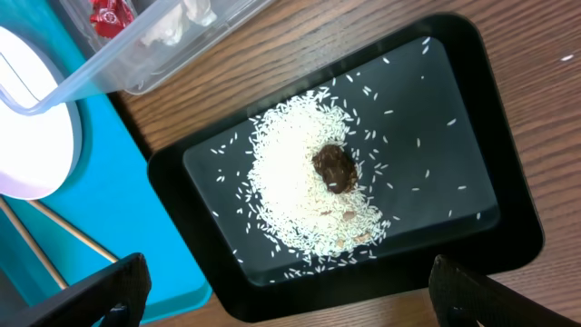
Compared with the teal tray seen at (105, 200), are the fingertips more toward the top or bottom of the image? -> bottom
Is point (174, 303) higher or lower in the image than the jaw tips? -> lower
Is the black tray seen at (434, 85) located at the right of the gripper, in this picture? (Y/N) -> Y
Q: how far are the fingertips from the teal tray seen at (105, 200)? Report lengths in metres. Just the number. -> 0.312
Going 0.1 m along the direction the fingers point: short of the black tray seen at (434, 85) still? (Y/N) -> Y
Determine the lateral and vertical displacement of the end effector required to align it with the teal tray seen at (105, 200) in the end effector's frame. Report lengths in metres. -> 0.207 to the left, then 0.105 down
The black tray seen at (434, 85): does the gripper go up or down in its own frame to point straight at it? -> up
